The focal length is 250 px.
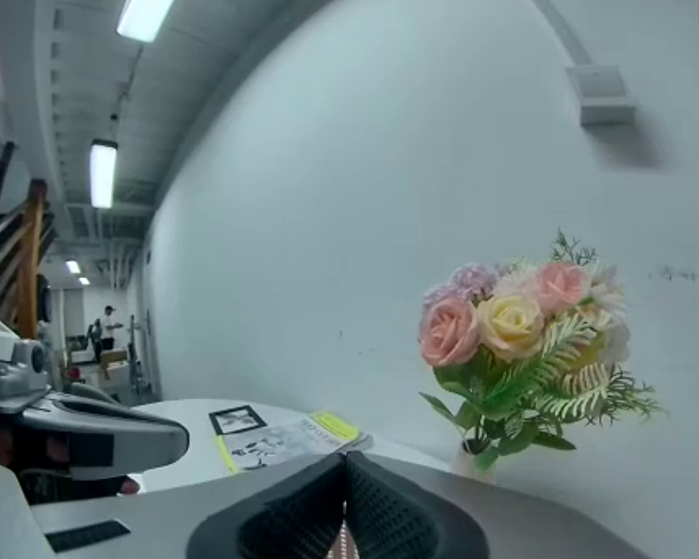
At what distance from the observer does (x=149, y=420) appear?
12.4 cm

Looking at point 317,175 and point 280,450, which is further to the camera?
point 317,175

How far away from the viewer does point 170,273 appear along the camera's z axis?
5.204 feet

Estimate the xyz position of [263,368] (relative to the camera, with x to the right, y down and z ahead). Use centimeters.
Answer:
(-28.0, 28.2, 73.8)

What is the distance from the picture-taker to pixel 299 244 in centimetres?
66.3

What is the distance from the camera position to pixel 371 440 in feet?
1.39

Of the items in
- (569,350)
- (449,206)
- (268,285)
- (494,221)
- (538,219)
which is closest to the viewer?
(569,350)

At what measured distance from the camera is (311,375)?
597mm

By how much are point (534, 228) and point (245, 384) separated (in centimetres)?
94.0

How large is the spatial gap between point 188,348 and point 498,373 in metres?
1.57

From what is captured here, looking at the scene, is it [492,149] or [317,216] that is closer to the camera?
[492,149]

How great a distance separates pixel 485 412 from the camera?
15.1 cm

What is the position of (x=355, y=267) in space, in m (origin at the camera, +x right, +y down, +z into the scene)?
(0.012, -0.027, 0.538)

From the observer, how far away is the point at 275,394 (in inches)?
27.23

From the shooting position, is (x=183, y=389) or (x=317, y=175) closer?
(x=317, y=175)

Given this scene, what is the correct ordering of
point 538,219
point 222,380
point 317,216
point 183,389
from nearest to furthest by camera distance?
point 538,219 < point 317,216 < point 222,380 < point 183,389

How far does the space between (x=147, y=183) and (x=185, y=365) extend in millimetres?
2203

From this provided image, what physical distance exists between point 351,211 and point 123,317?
4.31m

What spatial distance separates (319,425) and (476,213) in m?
0.52

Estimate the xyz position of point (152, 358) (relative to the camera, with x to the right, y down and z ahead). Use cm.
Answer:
(-214.2, 77.1, 215.2)

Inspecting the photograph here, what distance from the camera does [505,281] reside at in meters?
0.18

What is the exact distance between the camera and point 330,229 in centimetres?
59.4

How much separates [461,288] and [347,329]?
1.138 ft
